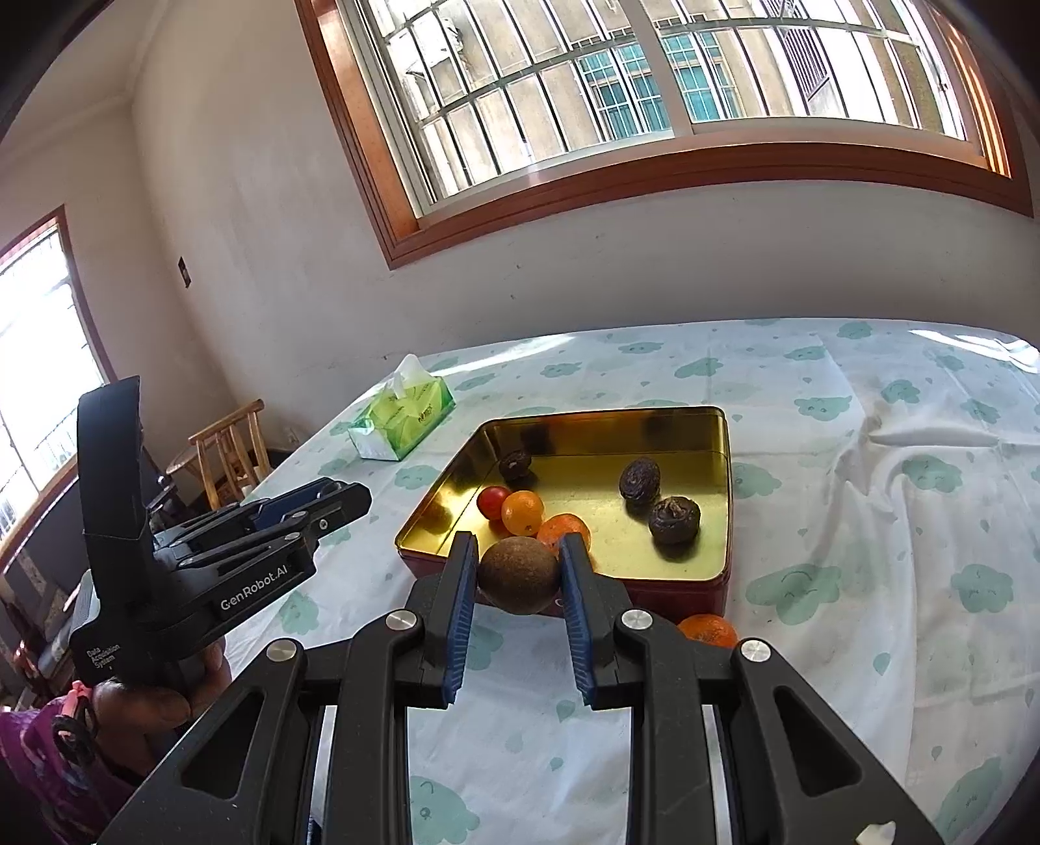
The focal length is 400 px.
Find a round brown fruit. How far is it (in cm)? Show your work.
Position in the image: (518, 573)
Opposite edges: (491, 546), (548, 603)
Size in pixels = √((548 - 491)² + (603 - 546)²) = 81 px
Real size ≈ 2.3 cm
Distance from the camera = focal length · real size / size in pixels = 400 · 2.3 / 81 = 11.4 cm
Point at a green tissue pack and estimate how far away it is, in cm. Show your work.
Position in the image: (406, 409)
Opposite edges: (366, 457), (434, 376)
Size in pixels = √((434 - 366)² + (457 - 376)²) = 106 px
Real size ≈ 14.8 cm
Distance from the camera = focal length · real size / size in pixels = 400 · 14.8 / 106 = 55.8 cm
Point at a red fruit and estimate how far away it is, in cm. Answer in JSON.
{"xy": [489, 503], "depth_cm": 33.9}
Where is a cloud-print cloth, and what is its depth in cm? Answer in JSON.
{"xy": [836, 494], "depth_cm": 23.1}
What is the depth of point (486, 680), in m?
0.223
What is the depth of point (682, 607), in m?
0.196
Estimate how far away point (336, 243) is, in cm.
99.1
